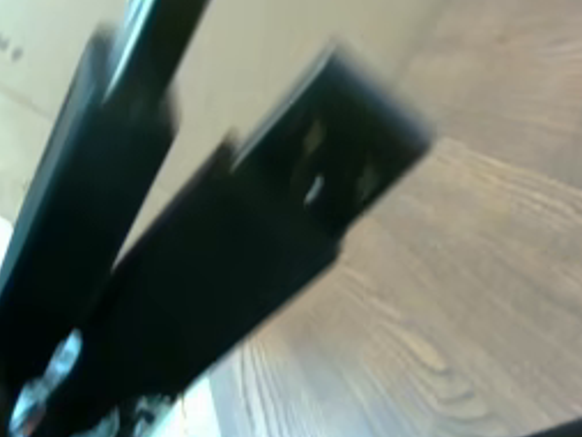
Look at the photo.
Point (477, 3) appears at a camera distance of 898 millimeters.
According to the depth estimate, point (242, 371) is 926 millimeters from the camera.
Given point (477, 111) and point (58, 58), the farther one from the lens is point (58, 58).
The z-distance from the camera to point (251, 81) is 963 millimeters.
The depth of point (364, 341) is 709 millimeters.
